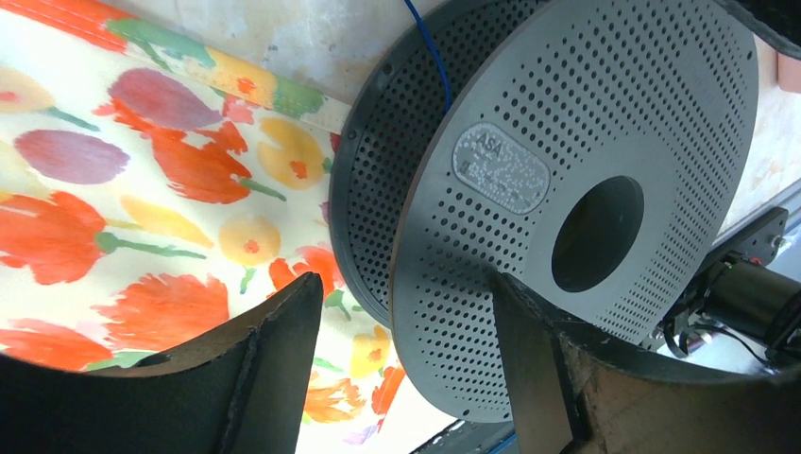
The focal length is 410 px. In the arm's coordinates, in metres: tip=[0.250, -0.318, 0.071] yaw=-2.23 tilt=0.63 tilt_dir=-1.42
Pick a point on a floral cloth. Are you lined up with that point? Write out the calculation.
Floral cloth: at (168, 146)
Spot straight below the gripper: (407, 280)
Offset right in the picture ≈ -0.068 m
Offset up in the picture ≈ 0.047 m
Picture right, in the arm's axes = (cos(yaw), sin(yaw)) = (cos(-2.23), sin(-2.23)) = (-0.612, -0.790)
Picture up, in the arm's axes = (-sin(yaw), cos(yaw)) = (0.790, -0.612)
Move = offset right × picture right + offset up × picture up = -0.068 × (-0.612, -0.790) + 0.047 × (0.790, -0.612) = (0.079, 0.025) m
Goal = tip + move = (0.250, -0.318) + (0.079, 0.025) = (0.329, -0.293) m
Length of the move = √(0.079² + 0.025²) = 0.083 m
Lined up (within 0.02 m)? 0.083 ≥ 0.02, so no
